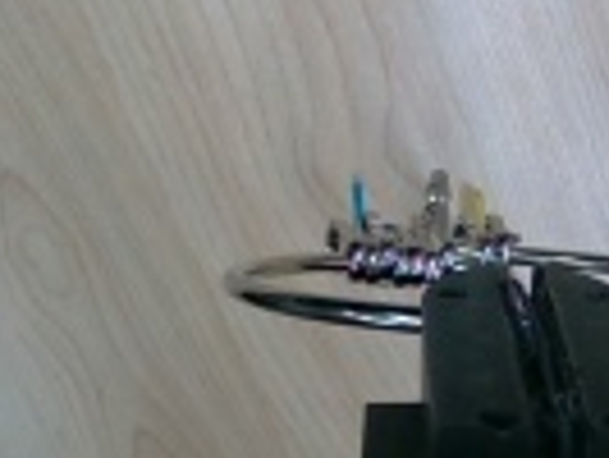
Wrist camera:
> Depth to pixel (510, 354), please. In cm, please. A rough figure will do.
approximately 9 cm
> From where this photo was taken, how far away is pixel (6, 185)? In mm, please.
approximately 341 mm
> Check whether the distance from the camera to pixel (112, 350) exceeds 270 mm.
yep
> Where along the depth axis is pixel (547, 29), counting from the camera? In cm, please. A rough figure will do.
approximately 33 cm
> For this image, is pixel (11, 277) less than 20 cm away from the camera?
nope
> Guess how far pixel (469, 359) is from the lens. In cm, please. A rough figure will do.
approximately 9 cm
